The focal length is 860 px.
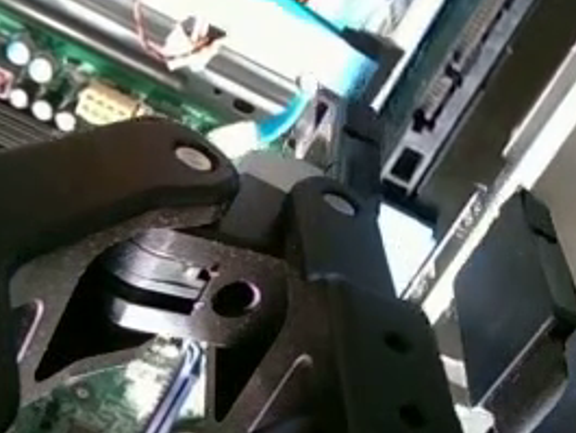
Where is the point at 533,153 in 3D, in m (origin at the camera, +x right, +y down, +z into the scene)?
(0.056, -0.014, 0.191)

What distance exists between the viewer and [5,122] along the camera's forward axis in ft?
1.116

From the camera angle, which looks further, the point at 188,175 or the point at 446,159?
the point at 446,159

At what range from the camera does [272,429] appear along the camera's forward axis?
0.277 feet

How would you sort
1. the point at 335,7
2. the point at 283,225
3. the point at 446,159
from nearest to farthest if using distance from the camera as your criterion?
the point at 283,225 → the point at 446,159 → the point at 335,7

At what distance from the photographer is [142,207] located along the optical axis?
0.100 metres

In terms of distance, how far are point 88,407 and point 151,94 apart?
161 millimetres

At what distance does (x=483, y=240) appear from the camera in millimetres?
155

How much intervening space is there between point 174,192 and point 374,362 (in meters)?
0.033

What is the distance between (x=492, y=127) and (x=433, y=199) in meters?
0.022

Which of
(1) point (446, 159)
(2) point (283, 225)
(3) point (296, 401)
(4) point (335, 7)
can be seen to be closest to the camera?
(3) point (296, 401)

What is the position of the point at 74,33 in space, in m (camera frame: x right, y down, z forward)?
(-0.079, -0.068, 0.336)

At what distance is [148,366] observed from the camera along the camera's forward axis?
400mm

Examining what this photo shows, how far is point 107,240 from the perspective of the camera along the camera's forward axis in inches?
3.85

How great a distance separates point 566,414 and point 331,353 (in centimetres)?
4.2

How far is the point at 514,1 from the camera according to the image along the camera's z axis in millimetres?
177

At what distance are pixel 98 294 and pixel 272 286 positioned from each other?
22 millimetres

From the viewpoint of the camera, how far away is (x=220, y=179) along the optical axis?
0.110 meters

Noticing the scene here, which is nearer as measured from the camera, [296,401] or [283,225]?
[296,401]

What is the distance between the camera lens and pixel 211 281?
11.4 cm

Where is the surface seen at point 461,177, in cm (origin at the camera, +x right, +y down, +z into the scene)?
(4.0, -0.9, 19.5)

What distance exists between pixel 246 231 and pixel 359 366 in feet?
0.116
